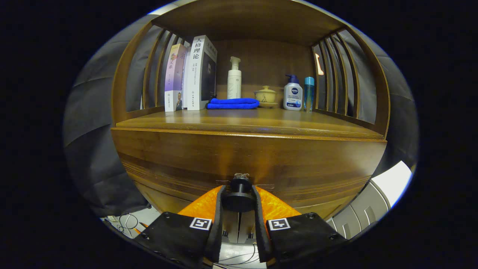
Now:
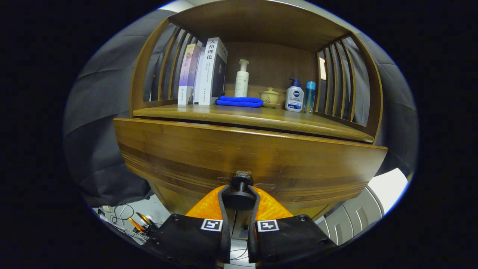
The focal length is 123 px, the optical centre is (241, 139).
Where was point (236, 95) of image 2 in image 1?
[229, 96]
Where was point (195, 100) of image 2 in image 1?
[183, 105]
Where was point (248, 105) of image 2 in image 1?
[243, 107]
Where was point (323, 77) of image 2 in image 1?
[320, 73]
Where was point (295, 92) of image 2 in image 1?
[294, 89]
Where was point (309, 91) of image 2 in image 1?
[308, 87]
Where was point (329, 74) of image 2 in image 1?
[327, 68]
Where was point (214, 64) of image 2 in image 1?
[202, 64]
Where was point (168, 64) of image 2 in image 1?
[153, 67]
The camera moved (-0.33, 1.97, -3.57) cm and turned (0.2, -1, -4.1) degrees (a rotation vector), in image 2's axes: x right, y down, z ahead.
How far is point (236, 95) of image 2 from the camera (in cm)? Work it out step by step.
Same point in image 1: (229, 96)
Lens distortion: too large to triangulate
Estimated depth ~ 38.5 cm
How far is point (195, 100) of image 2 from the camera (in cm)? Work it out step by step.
Same point in image 1: (183, 105)
Lens distortion: too large to triangulate
Estimated depth ~ 33.9 cm
